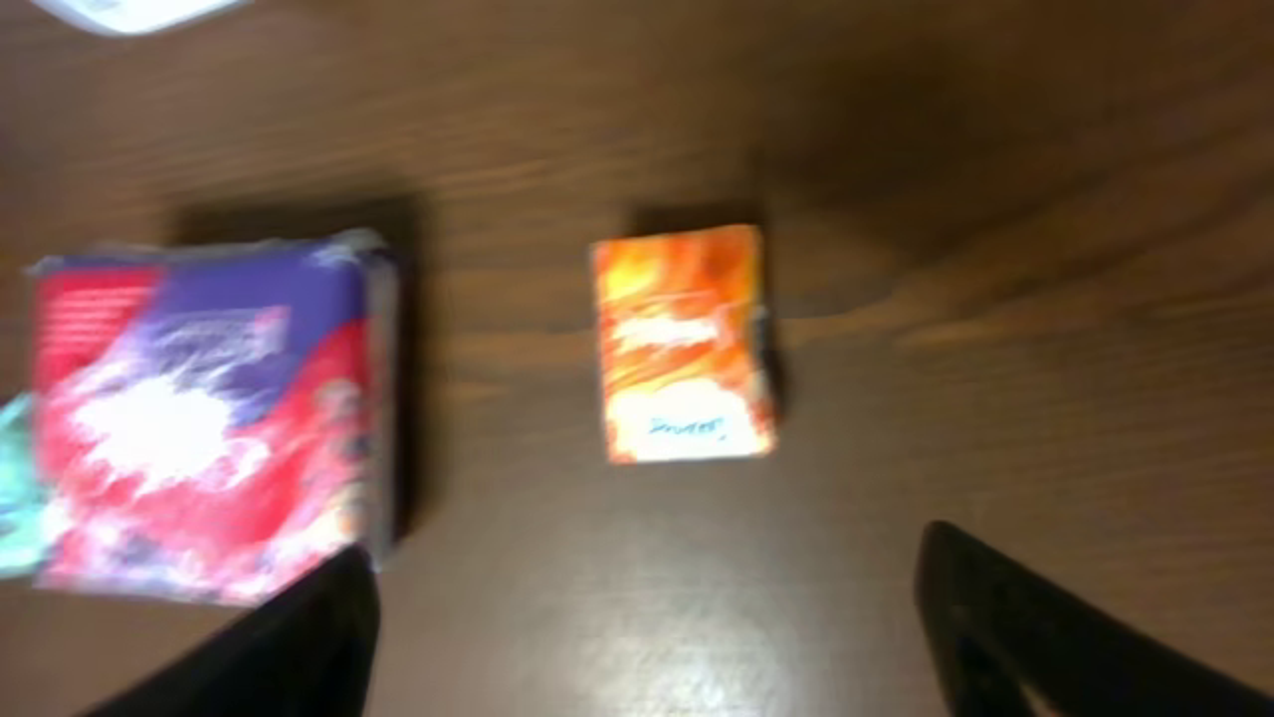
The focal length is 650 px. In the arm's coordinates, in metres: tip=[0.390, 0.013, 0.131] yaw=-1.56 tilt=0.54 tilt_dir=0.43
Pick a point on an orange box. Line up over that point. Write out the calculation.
Orange box: pixel (687, 405)
Where the gripper would land: (724, 478)
Error right in the picture ≈ -0.008 m
Error up in the picture ≈ 0.026 m
Picture right, in the arm's axes = (cos(yaw), sin(yaw)) = (cos(-1.56), sin(-1.56)) = (0.011, -1.000)
Picture up, in the arm's axes = (-sin(yaw), cos(yaw)) = (1.000, 0.011)
Move = error right × picture right + error up × picture up = -0.008 × (0.011, -1.000) + 0.026 × (1.000, 0.011) = (0.026, 0.008) m
Target = tip + move = (0.390, 0.013) + (0.026, 0.008) = (0.416, 0.021) m
Length of the move = √(0.026² + 0.008²) = 0.027 m
Lined up already (within 0.02 m)? 0.027 ≥ 0.02, so no
